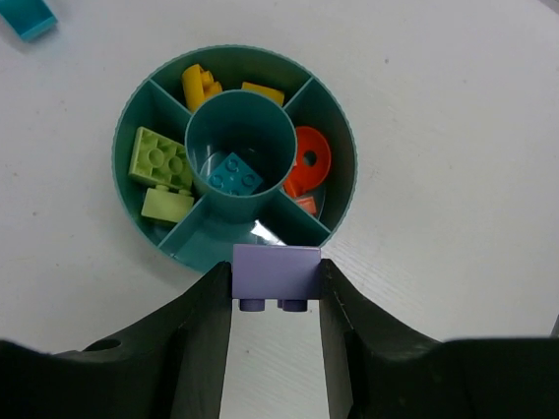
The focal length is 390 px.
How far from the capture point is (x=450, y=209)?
0.355 metres

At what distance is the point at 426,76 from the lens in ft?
1.234

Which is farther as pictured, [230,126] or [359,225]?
[359,225]

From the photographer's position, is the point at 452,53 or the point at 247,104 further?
the point at 452,53

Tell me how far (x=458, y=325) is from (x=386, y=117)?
0.652ft

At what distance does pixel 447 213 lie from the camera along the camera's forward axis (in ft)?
1.159

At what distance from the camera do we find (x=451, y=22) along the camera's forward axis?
0.392 meters

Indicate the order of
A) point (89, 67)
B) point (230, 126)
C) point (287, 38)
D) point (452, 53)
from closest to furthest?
point (230, 126) → point (89, 67) → point (287, 38) → point (452, 53)

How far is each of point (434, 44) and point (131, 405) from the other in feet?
1.378

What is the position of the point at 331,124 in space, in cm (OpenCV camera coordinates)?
(3.5, -5.8, 26.6)

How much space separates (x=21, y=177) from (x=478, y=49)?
1.430 ft

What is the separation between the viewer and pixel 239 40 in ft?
1.161

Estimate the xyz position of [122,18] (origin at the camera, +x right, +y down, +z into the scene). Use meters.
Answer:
(-0.136, -0.166, 0.342)

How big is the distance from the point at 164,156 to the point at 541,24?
0.419 metres

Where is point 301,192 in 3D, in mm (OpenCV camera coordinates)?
(17, -13, 296)

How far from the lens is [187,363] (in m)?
0.079

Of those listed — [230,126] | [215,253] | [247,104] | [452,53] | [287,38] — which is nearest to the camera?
[247,104]

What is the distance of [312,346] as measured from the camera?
31.5cm

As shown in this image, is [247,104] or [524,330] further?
[524,330]

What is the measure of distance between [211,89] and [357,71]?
16.8 centimetres

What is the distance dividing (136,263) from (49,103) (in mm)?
149

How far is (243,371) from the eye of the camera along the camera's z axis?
30.4 centimetres

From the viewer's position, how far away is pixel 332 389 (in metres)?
0.098
